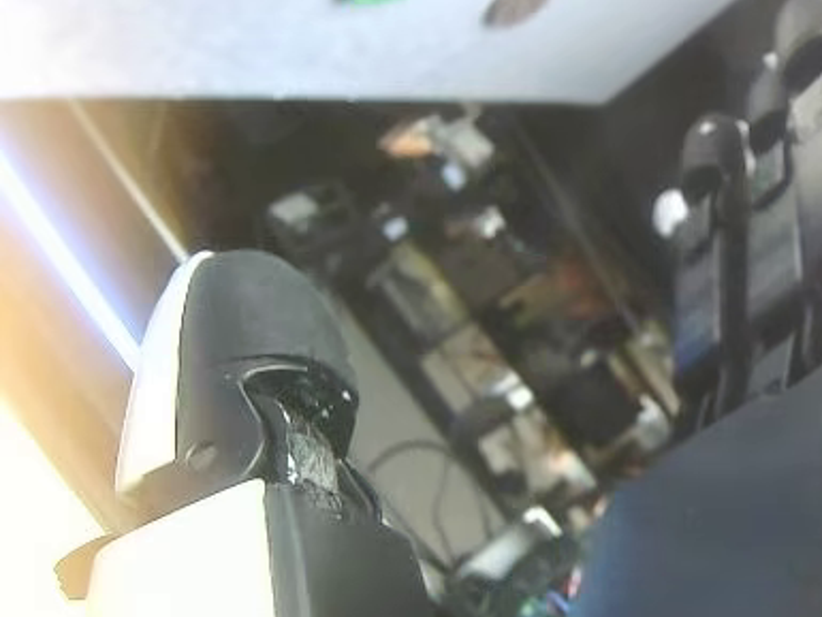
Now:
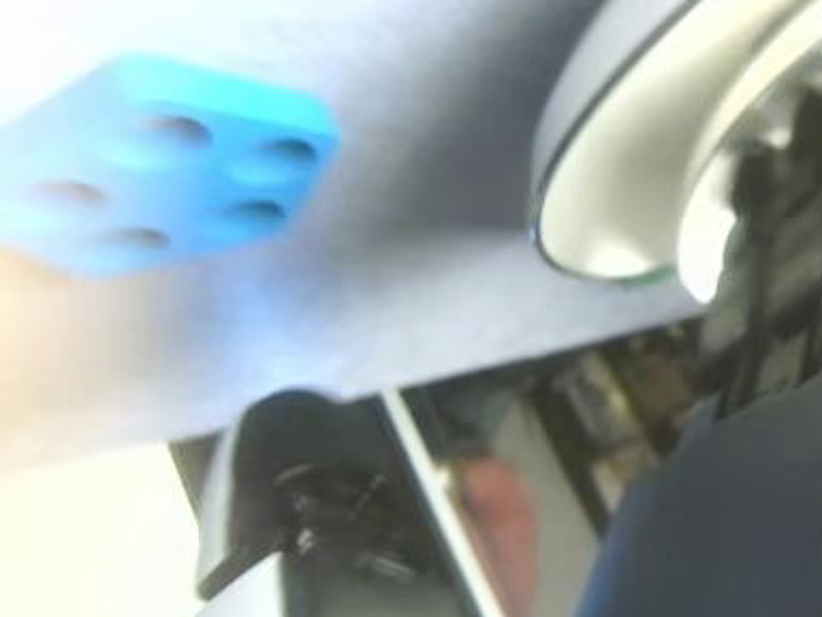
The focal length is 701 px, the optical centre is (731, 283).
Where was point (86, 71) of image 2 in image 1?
out of view
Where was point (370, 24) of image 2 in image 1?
out of view
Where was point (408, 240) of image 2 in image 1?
out of view
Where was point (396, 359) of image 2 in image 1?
[105, 44]
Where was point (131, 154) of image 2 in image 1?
out of view
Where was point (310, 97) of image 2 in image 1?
out of view
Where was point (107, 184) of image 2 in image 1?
out of view
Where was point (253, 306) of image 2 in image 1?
out of view
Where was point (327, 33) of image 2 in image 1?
out of view
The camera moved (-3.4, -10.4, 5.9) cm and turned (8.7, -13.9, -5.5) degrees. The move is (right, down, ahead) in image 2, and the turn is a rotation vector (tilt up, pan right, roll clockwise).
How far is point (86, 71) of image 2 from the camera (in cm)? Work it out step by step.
Same point in image 1: out of view, so can't triangulate
Depth by eye ≈ 11.1 cm
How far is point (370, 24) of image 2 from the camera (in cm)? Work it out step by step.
Same point in image 1: out of view, so can't triangulate
Depth by eye ≈ 13.2 cm
